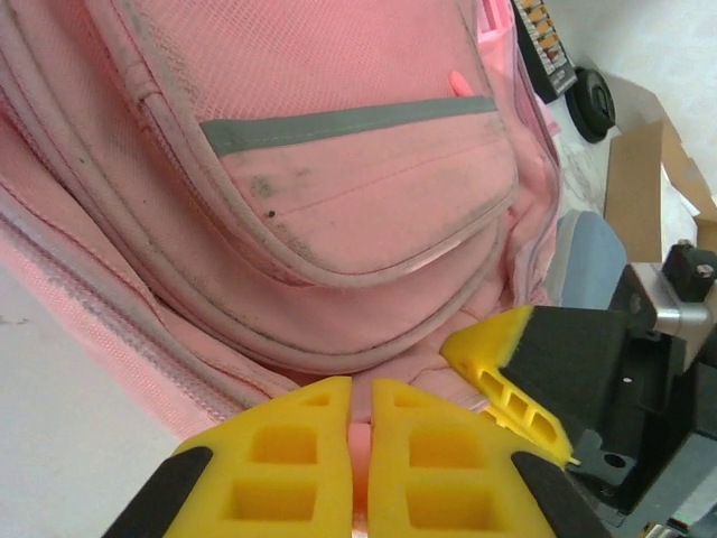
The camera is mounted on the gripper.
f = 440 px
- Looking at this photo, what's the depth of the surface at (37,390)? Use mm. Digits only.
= 152
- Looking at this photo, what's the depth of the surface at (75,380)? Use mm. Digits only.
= 160
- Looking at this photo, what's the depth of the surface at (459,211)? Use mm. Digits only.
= 209
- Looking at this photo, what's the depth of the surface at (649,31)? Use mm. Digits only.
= 457
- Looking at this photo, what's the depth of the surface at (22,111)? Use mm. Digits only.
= 119
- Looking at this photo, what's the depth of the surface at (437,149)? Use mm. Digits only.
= 210
